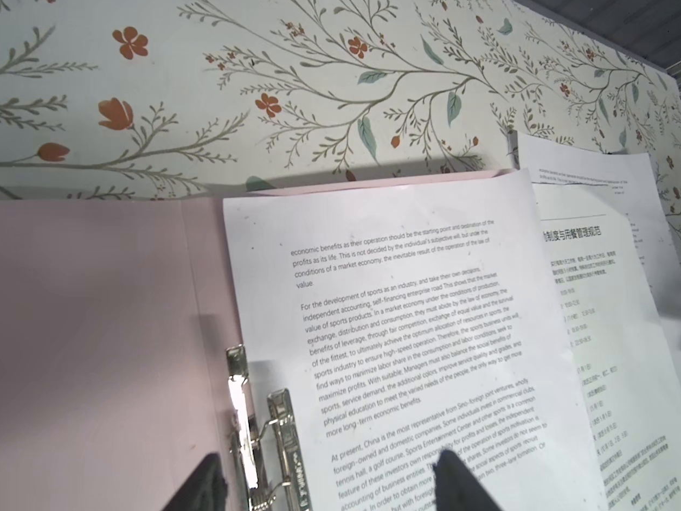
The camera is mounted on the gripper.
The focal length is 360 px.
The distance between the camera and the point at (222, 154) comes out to 196 mm.
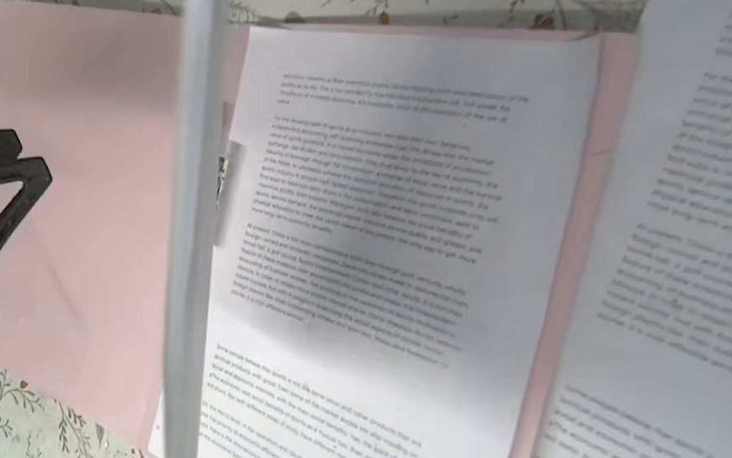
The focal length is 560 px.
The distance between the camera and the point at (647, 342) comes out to 326 mm.
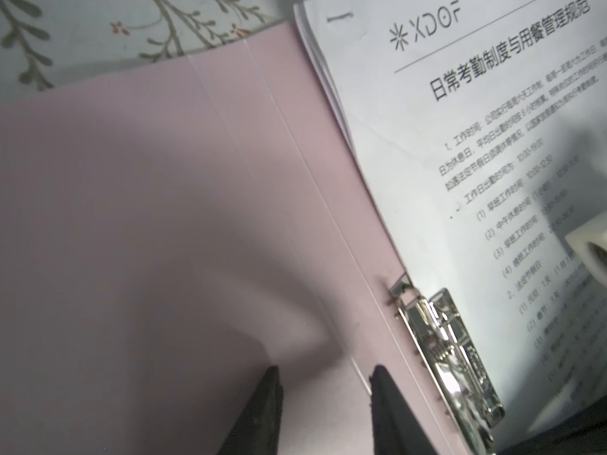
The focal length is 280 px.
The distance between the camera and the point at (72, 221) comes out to 85 mm.
